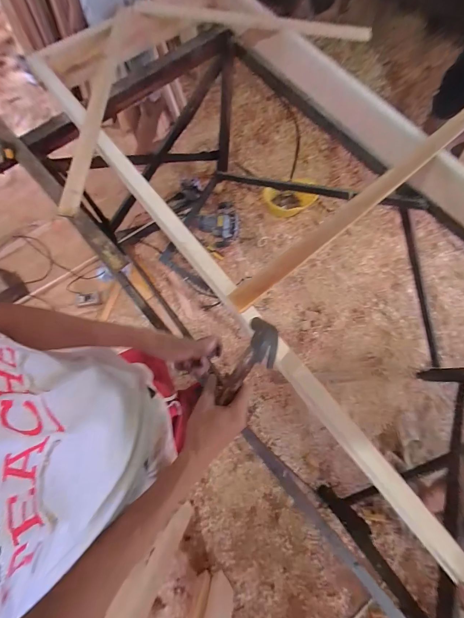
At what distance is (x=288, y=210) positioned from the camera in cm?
160.2

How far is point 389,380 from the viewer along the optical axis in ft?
4.798

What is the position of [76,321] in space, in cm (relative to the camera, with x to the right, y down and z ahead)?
(-26.5, 1.8, 45.8)

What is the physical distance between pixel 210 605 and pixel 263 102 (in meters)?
2.679

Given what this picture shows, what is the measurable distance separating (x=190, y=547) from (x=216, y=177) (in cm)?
192.3

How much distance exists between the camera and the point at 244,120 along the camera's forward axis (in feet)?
5.839

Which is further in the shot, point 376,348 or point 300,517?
point 376,348

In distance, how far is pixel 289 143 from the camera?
1.678m

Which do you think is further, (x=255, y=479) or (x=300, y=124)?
(x=300, y=124)

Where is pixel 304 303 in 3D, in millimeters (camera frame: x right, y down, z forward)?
(424, -44, 1556)

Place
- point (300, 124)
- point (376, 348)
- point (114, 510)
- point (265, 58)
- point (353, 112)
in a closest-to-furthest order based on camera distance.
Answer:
point (114, 510) → point (265, 58) → point (353, 112) → point (376, 348) → point (300, 124)

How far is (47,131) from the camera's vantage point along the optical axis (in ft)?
2.761

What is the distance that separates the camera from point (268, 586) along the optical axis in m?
1.263

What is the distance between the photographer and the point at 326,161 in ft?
5.437

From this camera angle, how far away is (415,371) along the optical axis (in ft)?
4.782

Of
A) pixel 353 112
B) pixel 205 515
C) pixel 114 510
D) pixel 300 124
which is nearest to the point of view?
pixel 114 510

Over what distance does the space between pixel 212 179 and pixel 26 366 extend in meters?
1.571

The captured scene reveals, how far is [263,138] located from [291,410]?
1.691 meters

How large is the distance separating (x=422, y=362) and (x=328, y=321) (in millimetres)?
529

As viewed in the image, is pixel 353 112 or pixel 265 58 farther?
pixel 353 112

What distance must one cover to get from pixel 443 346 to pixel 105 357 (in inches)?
67.87

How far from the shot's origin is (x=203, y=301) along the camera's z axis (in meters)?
1.568

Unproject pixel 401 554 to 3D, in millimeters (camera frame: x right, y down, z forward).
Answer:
(775, 1109, 1311)
